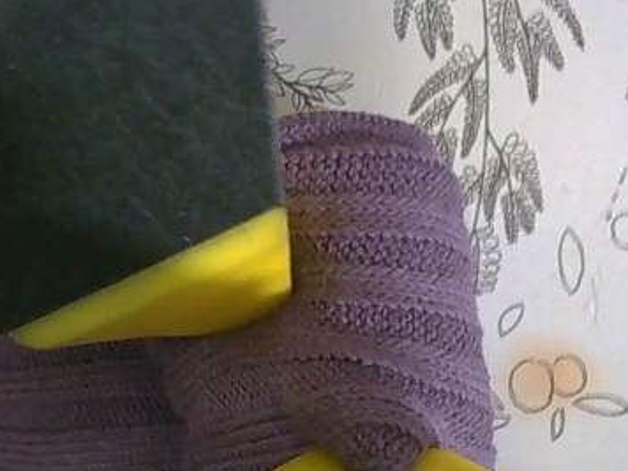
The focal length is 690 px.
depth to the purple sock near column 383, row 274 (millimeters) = 99
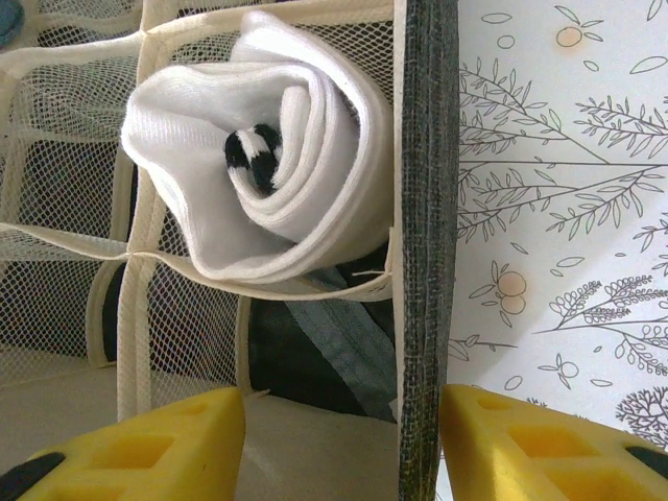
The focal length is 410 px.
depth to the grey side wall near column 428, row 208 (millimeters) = 77
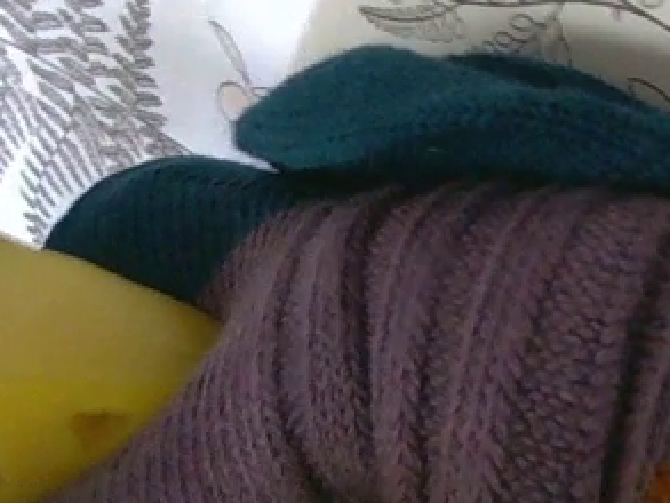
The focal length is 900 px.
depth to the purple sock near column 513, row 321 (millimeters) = 72
